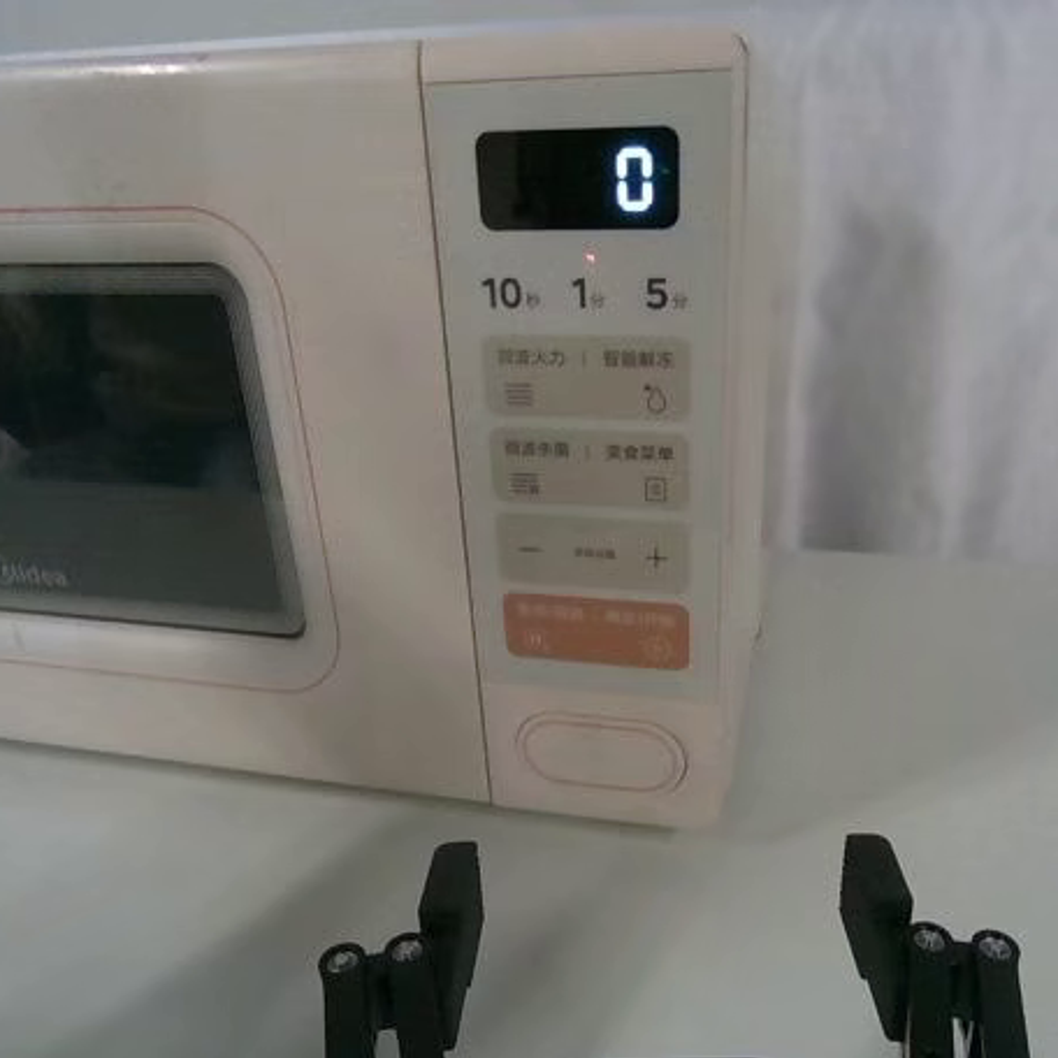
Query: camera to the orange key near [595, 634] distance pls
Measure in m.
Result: 0.286
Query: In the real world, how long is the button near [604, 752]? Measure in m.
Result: 0.058
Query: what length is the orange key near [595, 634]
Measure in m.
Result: 0.059
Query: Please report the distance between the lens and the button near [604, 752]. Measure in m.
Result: 0.305
